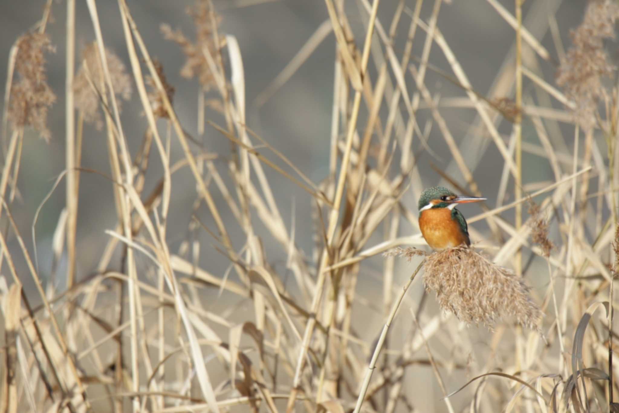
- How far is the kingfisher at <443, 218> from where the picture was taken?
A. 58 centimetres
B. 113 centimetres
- B.
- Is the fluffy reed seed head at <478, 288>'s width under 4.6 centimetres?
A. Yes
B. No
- B.
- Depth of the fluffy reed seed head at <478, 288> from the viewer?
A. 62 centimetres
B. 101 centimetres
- B.
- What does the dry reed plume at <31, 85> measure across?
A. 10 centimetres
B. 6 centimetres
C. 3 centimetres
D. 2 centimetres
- B.
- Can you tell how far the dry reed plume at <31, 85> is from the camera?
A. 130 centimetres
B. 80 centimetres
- A.
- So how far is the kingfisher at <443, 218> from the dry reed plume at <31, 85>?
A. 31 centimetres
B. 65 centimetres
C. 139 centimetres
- B.
